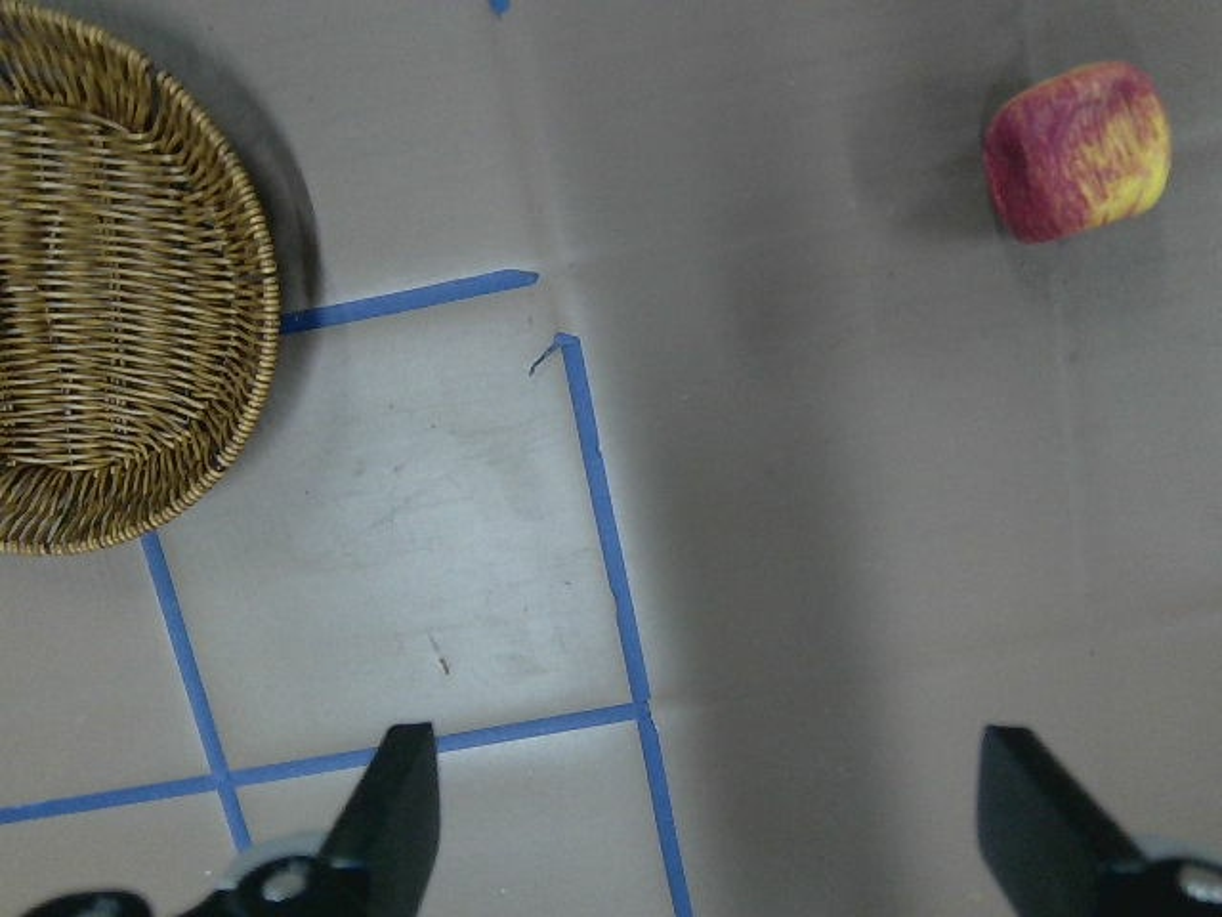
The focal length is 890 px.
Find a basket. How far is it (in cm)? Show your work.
Position in the image: (138, 258)
Endpoints: (140, 54), (140, 533)
Apparent size = 533 - 54 = 479 px
True size: about 21.8 cm
Distance from the camera = focal length * true size / apparent size = 890 * 21.8 / 479 = 40.5 cm
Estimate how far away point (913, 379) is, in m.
0.444
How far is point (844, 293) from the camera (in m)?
0.436
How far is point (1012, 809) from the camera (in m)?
0.121
